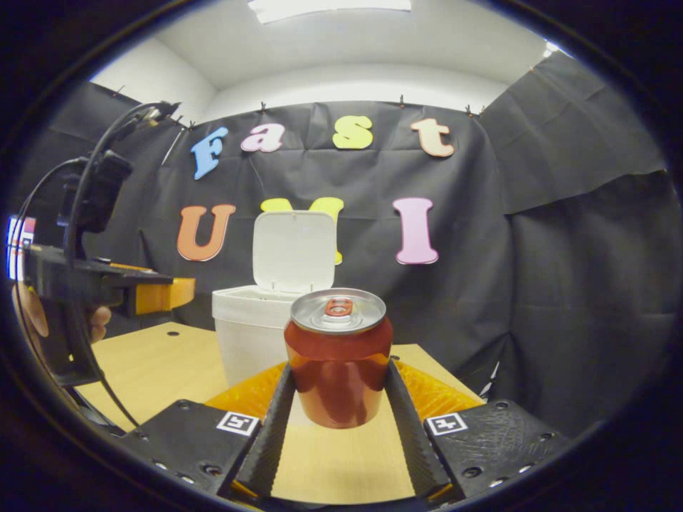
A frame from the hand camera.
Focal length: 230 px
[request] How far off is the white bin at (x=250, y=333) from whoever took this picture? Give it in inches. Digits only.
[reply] 12.1
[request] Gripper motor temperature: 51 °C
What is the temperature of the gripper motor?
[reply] 51 °C
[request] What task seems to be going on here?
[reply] It looks like the can is being put into the open white bin.
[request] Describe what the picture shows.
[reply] A fisheye view shows a gripper holding a red can over a wooden table with an open white bin, a second device held by a hand on the left, and colourful letters on a black curtain behind.
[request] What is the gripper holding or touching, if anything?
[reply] The gripper is holding a red drink can between its fingers.
